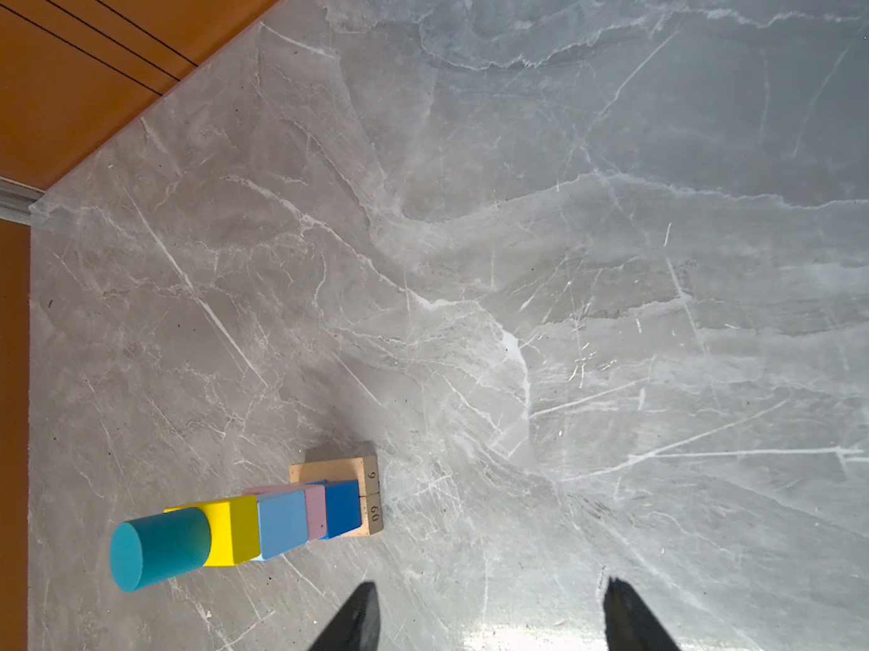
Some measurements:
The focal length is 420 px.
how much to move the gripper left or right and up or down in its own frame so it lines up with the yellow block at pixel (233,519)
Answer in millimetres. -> 130 millimetres left / 75 millimetres down
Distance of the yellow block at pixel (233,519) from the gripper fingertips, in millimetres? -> 179 millimetres
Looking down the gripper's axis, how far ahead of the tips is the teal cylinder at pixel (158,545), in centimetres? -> 8.1 centimetres
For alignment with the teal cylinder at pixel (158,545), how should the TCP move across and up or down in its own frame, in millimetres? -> 156 millimetres left / 73 millimetres down
